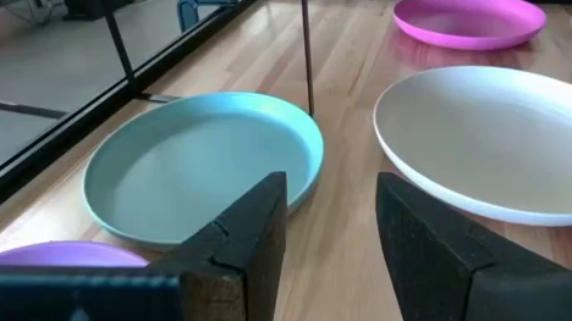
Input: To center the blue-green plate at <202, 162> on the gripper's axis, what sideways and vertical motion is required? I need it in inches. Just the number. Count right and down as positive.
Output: -3.7, +3.6
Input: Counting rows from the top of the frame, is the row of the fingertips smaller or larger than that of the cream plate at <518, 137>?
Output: larger
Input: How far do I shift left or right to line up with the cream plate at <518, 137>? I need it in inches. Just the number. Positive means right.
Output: +7.0
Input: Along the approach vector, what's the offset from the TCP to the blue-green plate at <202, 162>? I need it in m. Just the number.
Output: 0.206
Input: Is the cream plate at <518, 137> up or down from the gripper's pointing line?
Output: down
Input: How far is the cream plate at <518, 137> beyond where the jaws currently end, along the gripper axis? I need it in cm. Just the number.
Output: 21.9
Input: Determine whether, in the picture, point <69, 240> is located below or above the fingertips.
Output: below
